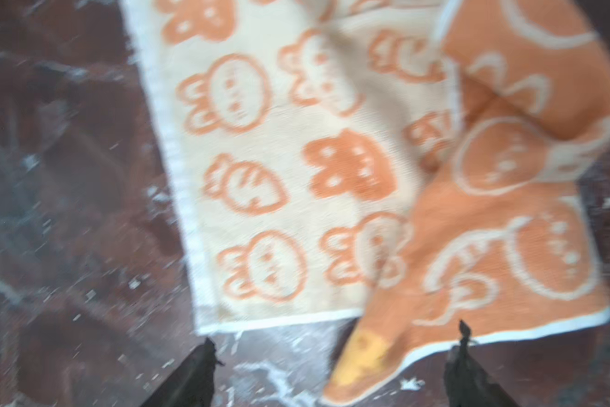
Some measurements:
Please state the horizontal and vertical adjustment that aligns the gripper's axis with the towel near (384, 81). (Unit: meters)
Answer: 0.040 right, 0.051 up
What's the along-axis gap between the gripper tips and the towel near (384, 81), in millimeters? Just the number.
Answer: 141
